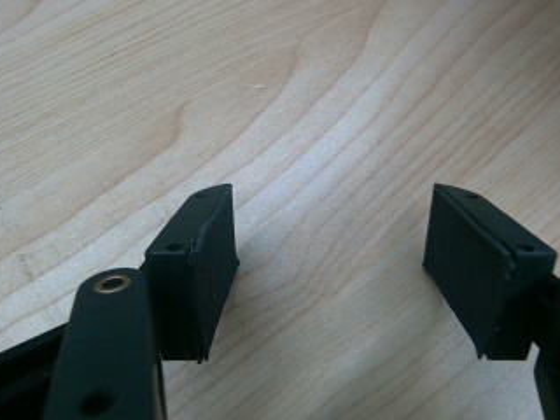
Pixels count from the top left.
What is the distance between the camera and the point at [415, 72]? 14 cm
Estimate the distance from the camera to the point at [16, 86]. 15 cm
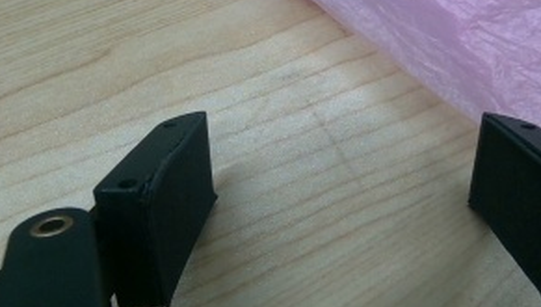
What is the distance between the camera and the point at [430, 62]? 12 cm
Estimate the distance from the camera to the point at [34, 49]. 14 cm
